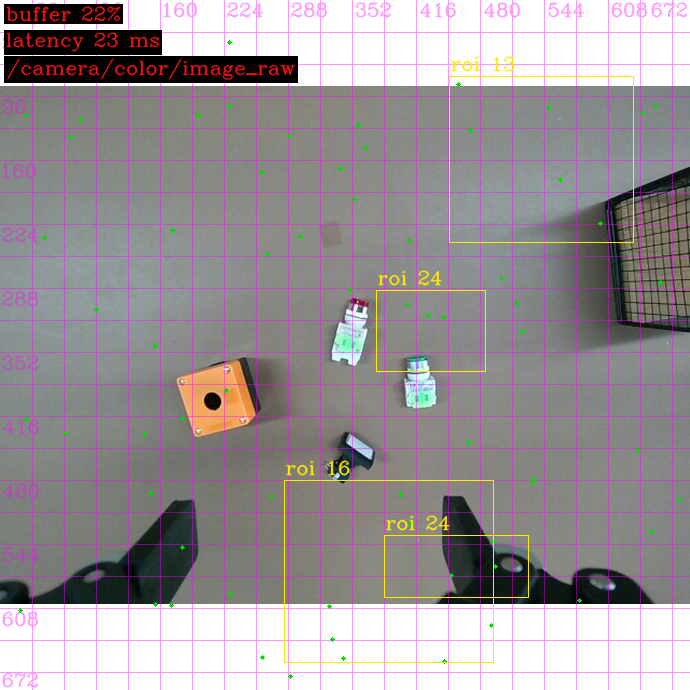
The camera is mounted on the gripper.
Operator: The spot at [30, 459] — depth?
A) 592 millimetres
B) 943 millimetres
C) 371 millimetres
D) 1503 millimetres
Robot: A)
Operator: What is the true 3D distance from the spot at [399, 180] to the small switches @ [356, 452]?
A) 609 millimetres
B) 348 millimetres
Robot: B)
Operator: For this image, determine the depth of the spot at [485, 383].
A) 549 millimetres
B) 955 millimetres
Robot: A)
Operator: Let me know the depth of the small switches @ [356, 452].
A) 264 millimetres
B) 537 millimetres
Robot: B)
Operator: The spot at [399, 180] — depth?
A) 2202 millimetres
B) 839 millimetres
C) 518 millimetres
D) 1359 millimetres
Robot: C)
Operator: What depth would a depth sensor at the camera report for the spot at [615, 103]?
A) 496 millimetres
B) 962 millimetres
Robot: A)
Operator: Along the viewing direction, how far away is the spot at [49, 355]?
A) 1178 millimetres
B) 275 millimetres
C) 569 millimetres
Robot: C)
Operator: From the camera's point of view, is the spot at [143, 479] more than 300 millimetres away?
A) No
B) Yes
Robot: B)
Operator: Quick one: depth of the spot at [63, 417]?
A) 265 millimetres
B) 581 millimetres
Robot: B)
